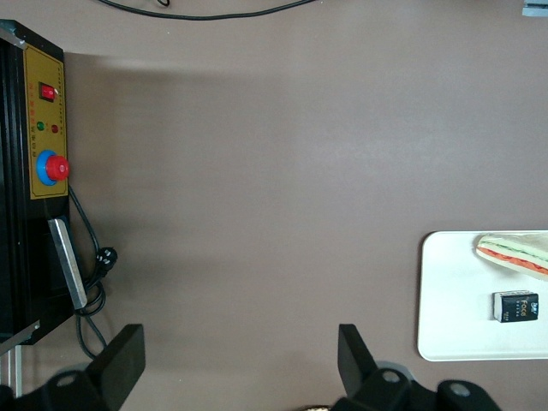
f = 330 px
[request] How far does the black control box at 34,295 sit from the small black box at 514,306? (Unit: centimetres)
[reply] 78.7 centimeters
